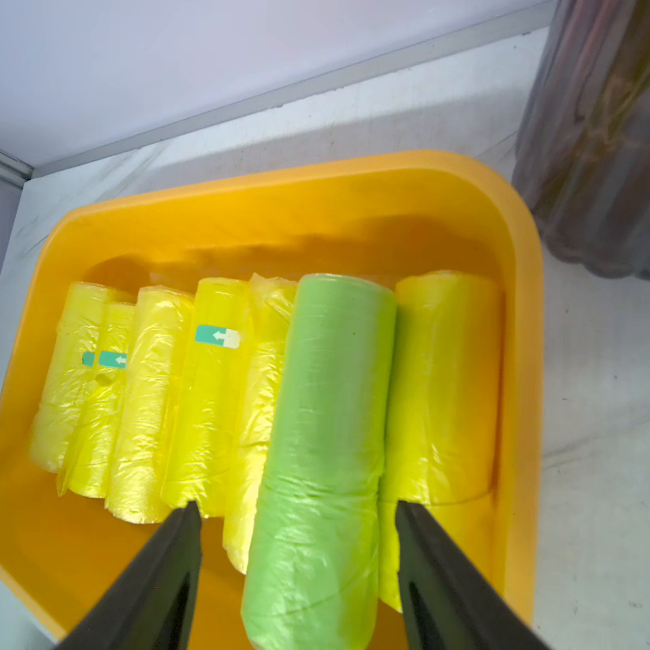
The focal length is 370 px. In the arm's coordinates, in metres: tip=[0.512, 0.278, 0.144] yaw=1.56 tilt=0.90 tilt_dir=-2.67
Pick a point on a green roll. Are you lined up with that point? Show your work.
Green roll: pixel (326, 421)
Going straight down, the gripper lands at: (363, 501)
Error right in the image: about -0.011 m
Error up in the image: about 0.027 m
Image right, in the arm's axes = (cos(yaw), sin(yaw)) = (cos(1.56), sin(1.56)) = (0.011, 1.000)
Image up, in the arm's axes = (-sin(yaw), cos(yaw)) = (-1.000, 0.011)
Move = error right * image right + error up * image up = -0.011 * (0.011, 1.000) + 0.027 * (-1.000, 0.011) = (-0.027, -0.011) m
Target = tip + move = (0.512, 0.278) + (-0.027, -0.011) = (0.485, 0.267) m
Distance to move = sqrt((-0.027)^2 + (-0.011)^2) = 0.029 m
Lined up (within 0.02 m)? 0.029 >= 0.02, so no
